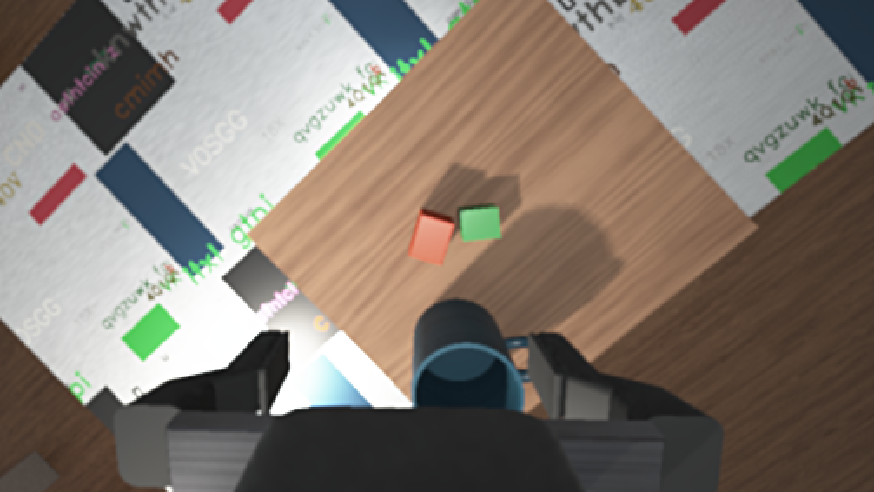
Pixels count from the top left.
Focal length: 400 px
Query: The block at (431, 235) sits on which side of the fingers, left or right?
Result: right
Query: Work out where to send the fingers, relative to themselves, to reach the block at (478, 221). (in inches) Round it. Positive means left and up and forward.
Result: -2, 0, 8
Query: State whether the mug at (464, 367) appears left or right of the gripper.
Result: right
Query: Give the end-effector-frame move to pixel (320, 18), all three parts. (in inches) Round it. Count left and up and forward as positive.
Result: 3, 7, 9
